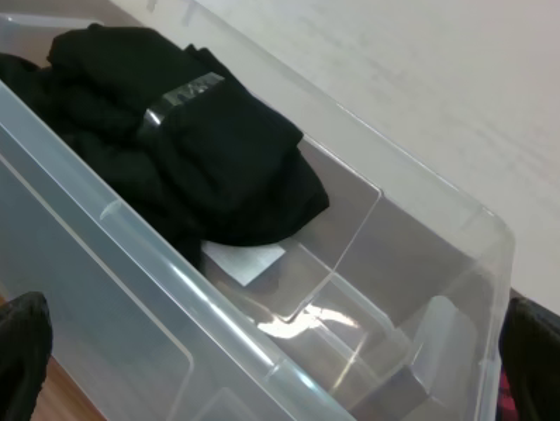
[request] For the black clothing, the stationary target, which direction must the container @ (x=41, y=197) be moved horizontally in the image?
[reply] Right.
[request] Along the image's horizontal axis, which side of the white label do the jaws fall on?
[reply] Right.
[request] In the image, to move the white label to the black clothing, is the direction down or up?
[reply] Up.
